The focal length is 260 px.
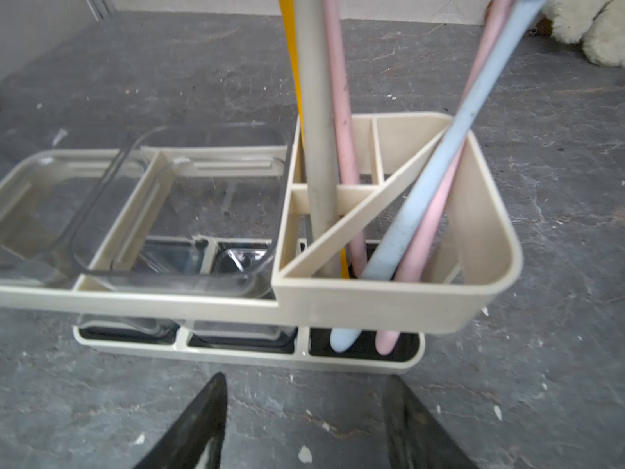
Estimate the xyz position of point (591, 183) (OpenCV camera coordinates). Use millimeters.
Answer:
(240, -41, 229)

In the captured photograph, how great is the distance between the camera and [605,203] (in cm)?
21.7

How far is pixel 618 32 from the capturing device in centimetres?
29.4

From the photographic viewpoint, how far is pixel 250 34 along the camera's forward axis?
438 mm

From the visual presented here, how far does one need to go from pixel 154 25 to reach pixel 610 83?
70.1 centimetres

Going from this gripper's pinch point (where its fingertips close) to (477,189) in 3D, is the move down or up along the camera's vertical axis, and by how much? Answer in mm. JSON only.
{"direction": "up", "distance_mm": 65}

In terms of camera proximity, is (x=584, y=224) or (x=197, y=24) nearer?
(x=584, y=224)

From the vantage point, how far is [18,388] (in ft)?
0.568

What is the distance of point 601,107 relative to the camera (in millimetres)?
280

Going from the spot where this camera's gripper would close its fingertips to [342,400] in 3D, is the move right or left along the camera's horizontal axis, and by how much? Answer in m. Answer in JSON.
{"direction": "right", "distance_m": 0.019}

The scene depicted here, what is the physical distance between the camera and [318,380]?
16.4cm

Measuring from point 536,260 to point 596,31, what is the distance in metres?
0.294

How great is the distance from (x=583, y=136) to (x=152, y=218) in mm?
375

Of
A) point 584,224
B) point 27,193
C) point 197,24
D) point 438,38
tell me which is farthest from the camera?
point 197,24

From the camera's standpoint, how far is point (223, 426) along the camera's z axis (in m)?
0.088

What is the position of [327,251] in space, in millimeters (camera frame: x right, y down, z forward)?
(5, 5, 83)

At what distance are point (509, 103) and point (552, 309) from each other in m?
0.224

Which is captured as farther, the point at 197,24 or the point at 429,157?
the point at 197,24

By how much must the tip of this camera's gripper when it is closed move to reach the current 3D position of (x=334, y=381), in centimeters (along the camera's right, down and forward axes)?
(1.4, 3.4, 6.8)

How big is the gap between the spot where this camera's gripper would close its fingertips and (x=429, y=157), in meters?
0.088

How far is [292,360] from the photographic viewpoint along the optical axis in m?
0.163

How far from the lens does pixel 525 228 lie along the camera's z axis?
0.689 feet

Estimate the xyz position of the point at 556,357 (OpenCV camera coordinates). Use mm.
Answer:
(149, 70, 162)

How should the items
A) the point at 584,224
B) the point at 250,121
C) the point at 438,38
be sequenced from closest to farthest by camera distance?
the point at 584,224 → the point at 250,121 → the point at 438,38

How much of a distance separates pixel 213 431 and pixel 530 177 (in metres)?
0.293

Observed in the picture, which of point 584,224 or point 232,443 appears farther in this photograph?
point 584,224

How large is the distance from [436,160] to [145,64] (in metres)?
0.498
